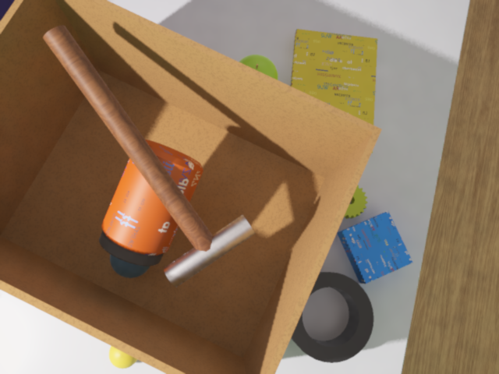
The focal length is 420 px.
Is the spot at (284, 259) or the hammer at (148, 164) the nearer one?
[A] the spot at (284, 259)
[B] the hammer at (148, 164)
B
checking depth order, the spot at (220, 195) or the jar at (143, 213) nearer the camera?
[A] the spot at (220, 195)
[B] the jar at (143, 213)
B
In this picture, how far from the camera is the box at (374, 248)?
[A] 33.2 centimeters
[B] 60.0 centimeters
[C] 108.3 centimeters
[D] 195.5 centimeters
B
